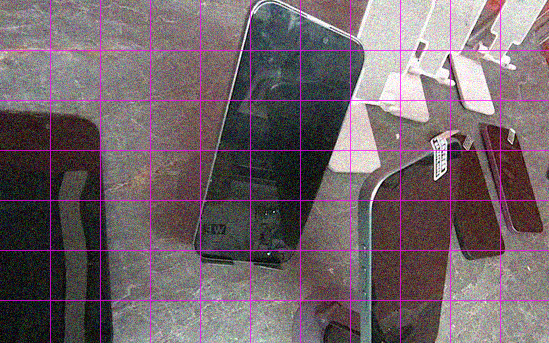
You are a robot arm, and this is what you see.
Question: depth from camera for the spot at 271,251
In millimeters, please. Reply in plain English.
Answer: I'd say 249mm.

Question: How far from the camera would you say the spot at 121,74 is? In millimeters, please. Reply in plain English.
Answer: Looks like 305mm.

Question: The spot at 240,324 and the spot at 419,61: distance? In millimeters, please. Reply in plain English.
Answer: Roughly 315mm.

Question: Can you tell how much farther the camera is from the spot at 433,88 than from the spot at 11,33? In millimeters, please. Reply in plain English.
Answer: Just about 186mm.

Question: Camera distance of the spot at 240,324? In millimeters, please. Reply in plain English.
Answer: I'd say 259mm.

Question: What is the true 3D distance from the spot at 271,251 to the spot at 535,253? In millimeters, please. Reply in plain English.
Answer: My estimate is 391mm.

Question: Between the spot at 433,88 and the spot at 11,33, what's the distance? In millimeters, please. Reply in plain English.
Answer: It's about 433mm.

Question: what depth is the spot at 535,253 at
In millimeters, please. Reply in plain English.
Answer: Maybe 427mm.

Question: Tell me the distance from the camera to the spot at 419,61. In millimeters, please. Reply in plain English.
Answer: Around 394mm.

